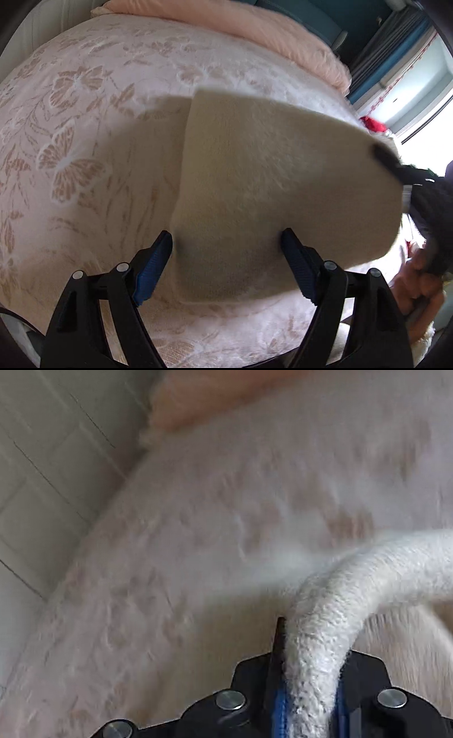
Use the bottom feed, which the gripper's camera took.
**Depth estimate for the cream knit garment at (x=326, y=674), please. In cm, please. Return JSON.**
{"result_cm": 8.6}

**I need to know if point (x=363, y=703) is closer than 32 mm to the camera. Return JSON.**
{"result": false}

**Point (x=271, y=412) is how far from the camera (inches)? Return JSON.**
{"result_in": 28.3}

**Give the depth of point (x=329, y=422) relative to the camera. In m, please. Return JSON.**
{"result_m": 0.531}

